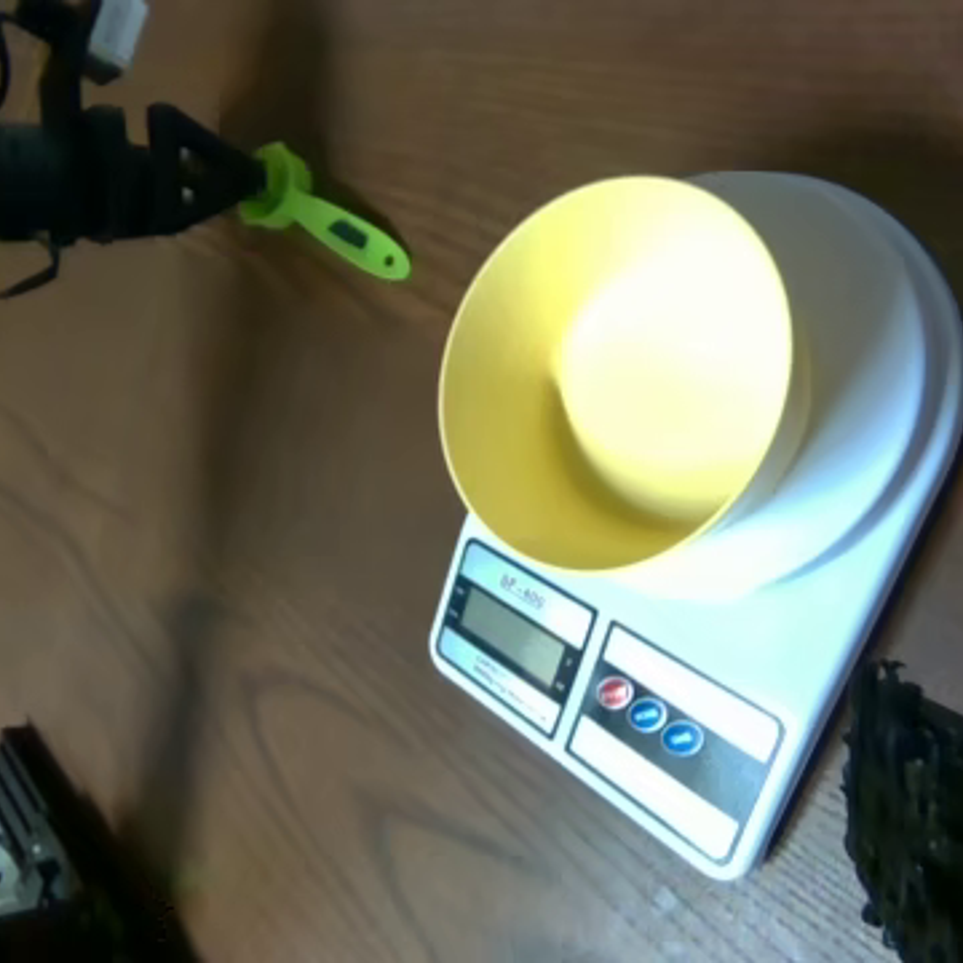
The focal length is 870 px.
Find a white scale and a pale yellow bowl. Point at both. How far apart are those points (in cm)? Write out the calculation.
White scale: at (672, 691), depth ~ 29.3 cm
Pale yellow bowl: at (619, 383), depth ~ 29.8 cm
Offset in the image plane ~ 10.6 cm
Depth offset = 29.8 - 29.3 = 0.5 cm
Total distance = sqrt(offset in the image plane**2 + depth offset**2) = sqrt(10.6**2 + 0.5**2) = 10.6 cm
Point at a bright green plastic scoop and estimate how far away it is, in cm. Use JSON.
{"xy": [287, 204], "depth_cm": 48.1}
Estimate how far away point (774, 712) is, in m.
0.269
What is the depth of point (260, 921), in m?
0.458
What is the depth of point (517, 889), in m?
0.350
